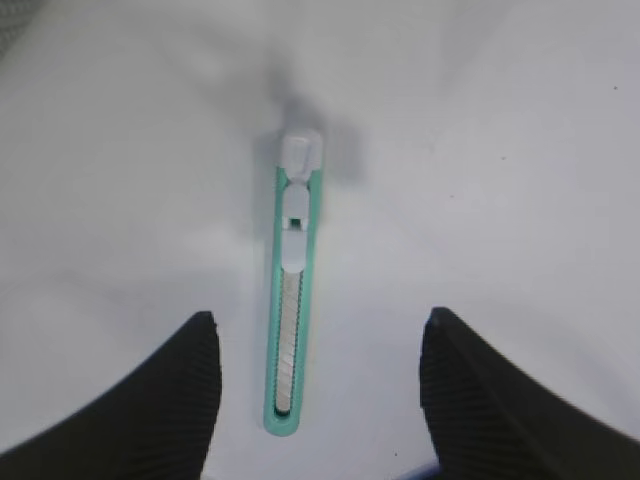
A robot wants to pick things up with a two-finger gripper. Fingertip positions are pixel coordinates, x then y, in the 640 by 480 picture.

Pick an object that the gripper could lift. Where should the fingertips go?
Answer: [[248, 247], [339, 244]]

